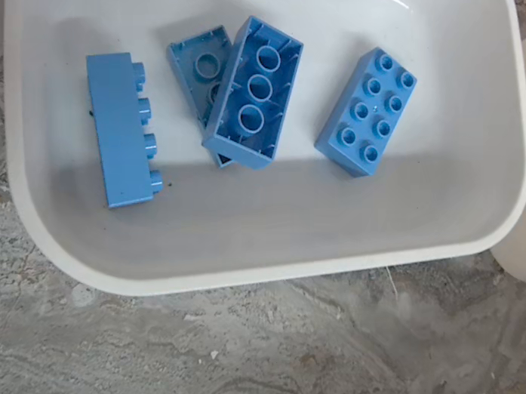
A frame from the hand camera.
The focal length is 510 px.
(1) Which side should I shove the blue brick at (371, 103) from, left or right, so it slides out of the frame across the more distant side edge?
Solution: Right
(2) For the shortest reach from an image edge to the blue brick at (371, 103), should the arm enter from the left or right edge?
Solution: Right
